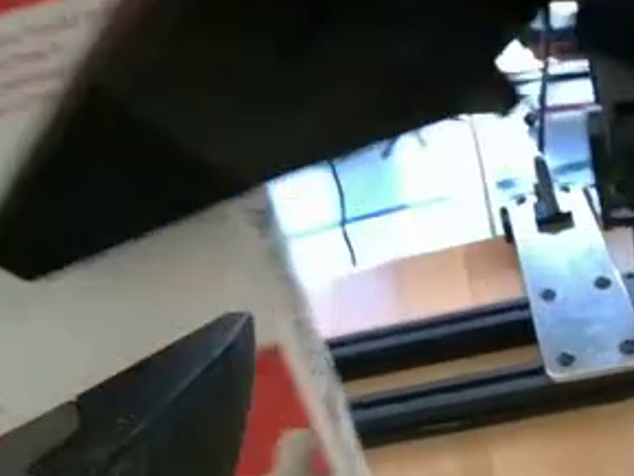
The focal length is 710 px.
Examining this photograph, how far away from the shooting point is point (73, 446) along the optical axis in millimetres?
68

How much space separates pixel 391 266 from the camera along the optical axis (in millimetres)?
484

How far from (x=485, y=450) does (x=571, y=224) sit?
158mm

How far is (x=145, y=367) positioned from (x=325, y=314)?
0.369 metres

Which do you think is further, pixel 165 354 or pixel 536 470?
pixel 536 470

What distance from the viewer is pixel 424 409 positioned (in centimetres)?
34.9

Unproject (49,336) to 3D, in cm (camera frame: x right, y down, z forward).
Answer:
(-4.7, 1.7, 13.1)

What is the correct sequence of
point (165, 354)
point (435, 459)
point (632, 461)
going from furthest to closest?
1. point (435, 459)
2. point (632, 461)
3. point (165, 354)

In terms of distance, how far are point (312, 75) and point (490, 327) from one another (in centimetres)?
30.0

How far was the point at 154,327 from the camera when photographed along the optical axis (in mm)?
135

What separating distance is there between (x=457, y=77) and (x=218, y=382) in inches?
2.06

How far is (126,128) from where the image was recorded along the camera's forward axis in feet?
0.338

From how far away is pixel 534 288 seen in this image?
1.261 ft

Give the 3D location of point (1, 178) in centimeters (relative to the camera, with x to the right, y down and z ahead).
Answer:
(-4.8, -0.9, 11.3)

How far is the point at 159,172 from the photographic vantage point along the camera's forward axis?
107 millimetres

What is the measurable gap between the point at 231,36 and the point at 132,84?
15mm

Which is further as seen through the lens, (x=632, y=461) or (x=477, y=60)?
(x=632, y=461)

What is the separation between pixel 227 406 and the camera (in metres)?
0.095

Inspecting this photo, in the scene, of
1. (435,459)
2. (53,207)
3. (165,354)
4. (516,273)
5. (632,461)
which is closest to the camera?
(165,354)

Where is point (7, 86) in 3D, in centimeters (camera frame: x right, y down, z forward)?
(-4.4, -2.2, 10.6)

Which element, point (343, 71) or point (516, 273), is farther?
point (516, 273)

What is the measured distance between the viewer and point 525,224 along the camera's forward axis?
1.429 feet
